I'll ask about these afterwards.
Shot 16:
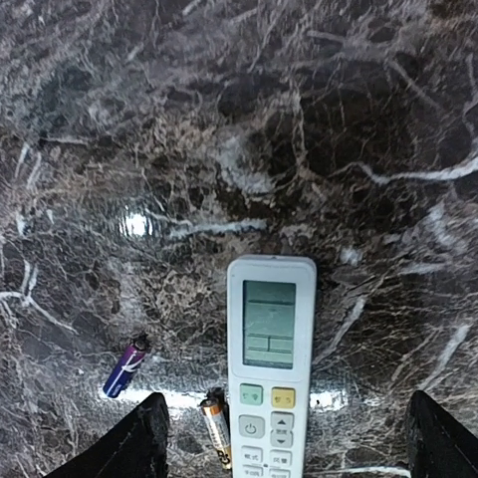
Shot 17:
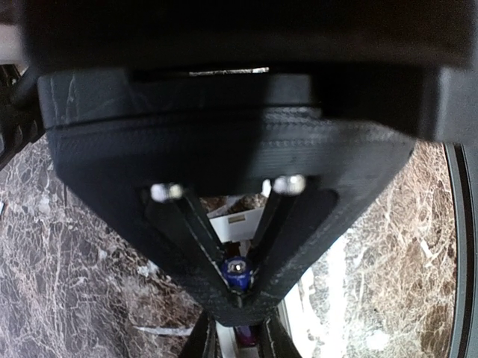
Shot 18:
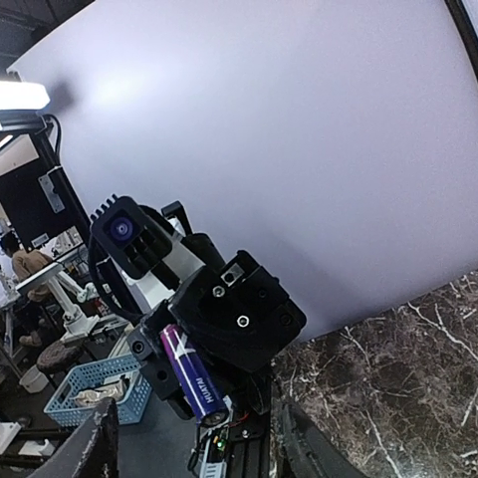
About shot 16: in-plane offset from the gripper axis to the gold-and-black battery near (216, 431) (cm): 3.6 left, 7.0 down
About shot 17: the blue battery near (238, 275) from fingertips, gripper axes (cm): 0.1 left, 3.1 up, 0.7 back
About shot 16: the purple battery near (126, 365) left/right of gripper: left
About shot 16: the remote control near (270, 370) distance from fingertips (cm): 4.4
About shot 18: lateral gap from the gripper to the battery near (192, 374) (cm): 0.1 left
